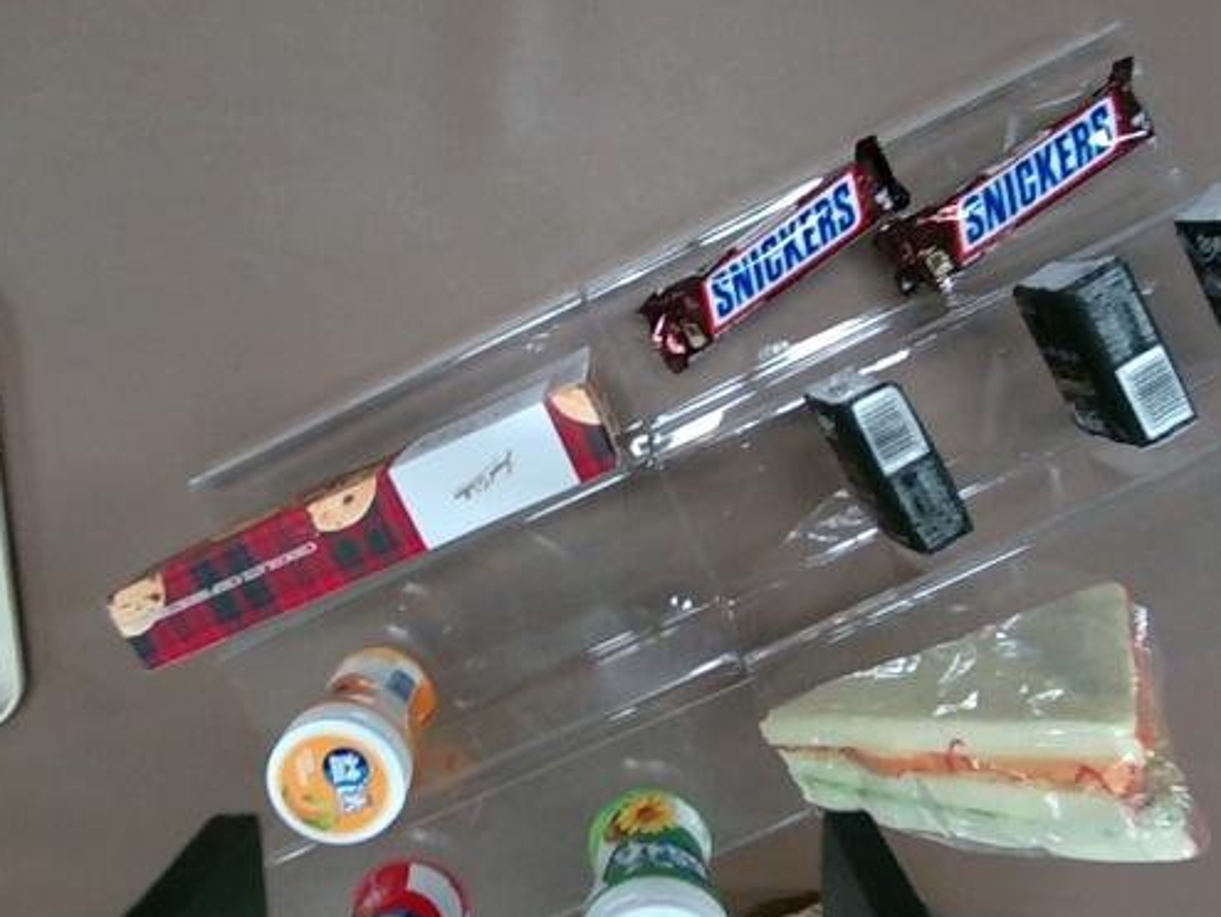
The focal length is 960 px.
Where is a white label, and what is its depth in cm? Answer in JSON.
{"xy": [1157, 399], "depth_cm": 36.8}
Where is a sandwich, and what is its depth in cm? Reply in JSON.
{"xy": [1014, 737], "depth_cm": 30.4}
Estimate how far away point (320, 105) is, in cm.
48.5
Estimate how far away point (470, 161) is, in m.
0.490
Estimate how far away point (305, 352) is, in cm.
51.1
